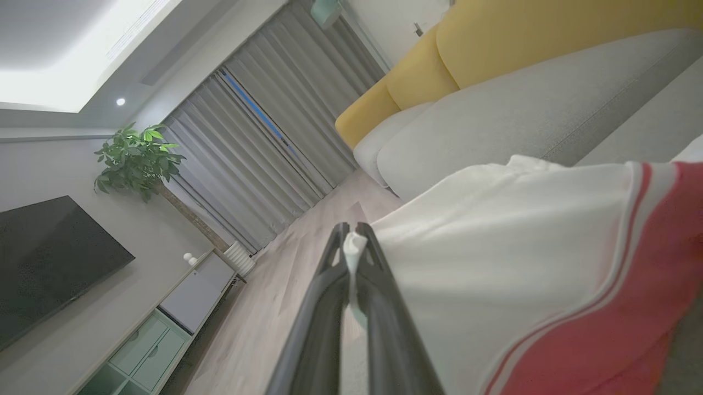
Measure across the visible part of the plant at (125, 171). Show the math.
Actual size ≈ 71.0 cm
Opposite edges: (103, 191), (161, 142)
Size in pixels = √((161 − 103)² + (191 − 142)²) = 76 px
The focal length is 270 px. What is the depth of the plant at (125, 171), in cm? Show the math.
Distance = focal length × actual size ÷ size in pixels = 270 × 71.0 ÷ 76 = 252.2 cm
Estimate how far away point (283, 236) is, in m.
3.339
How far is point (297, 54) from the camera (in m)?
3.222
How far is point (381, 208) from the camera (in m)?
1.782
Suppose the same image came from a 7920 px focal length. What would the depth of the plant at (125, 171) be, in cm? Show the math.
Distance = focal length × actual size ÷ size in pixels = 7920 × 71.0 ÷ 76 = 7398.9 cm
